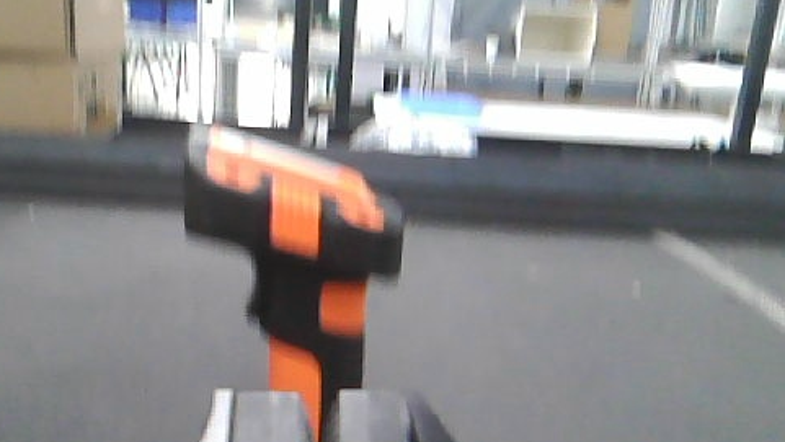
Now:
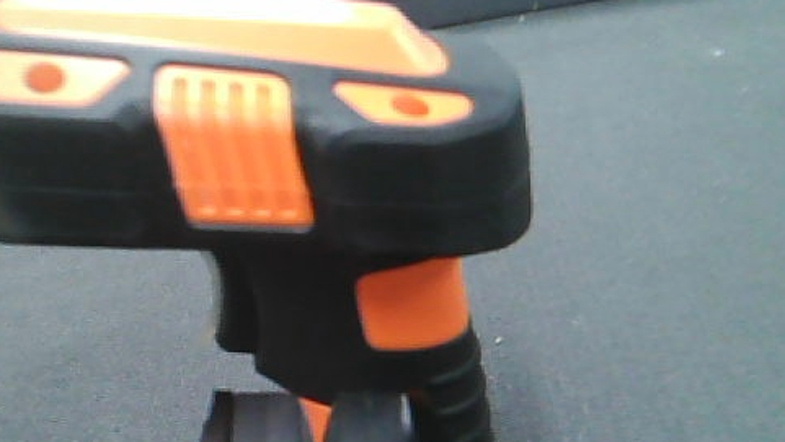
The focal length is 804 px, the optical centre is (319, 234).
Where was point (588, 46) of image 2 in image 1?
[451, 250]
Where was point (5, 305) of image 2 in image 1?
[11, 332]
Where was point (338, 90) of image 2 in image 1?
[335, 208]
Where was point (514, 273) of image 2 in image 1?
[378, 370]
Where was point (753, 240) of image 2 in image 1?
[522, 377]
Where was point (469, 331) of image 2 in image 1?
[361, 336]
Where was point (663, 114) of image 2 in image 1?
[489, 301]
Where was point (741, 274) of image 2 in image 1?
[511, 392]
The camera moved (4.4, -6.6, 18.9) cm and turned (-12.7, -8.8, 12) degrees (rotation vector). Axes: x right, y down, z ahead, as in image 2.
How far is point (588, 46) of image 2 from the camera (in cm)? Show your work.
Same point in image 1: (451, 250)
Lens distortion: small
Without the rotation = (451, 250) rotated by (12.7, 8.8, -12) degrees = (568, 24)
Parallax in y = 24 - 46 = -22 px
Pixels from centre = 24 - 234 = -210 px
Depth = (focal length * move down - pixels from centre * move ahead) / parallax = (804 * (-6.6) - (-210) * 18.9) / (-22) = (-5306.4 - (-3969)) / (-22) = -1337.4 / (-22) = 60.8 cm
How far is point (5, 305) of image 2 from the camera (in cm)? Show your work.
Same point in image 1: (11, 332)
Lens distortion: small
Without the rotation = (11, 332) rotated by (12.7, 8.8, -12) degrees = (155, 200)
Parallax in x = 155 - 5 = 150 px
Pixels from centre = 155 - 319 = -164 px
Depth = (focal length * move right - pixels from centre * move ahead) / parallax = (804 * 4.4 - (-164) * 18.9) / 150 = (3537.6 - (-3099.6)) / 150 = 6637.2 / 150 = 44.2 cm
